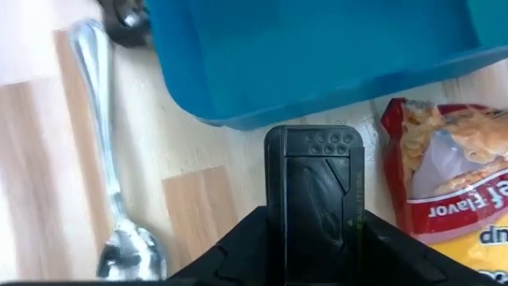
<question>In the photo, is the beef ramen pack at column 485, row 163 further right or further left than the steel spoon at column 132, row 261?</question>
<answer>right</answer>
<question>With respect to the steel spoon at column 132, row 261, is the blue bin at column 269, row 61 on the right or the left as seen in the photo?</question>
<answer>right</answer>
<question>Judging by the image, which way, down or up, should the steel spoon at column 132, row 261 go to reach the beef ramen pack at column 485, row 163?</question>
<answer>up</answer>
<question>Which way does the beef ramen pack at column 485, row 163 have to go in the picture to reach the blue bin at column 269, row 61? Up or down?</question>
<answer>up</answer>
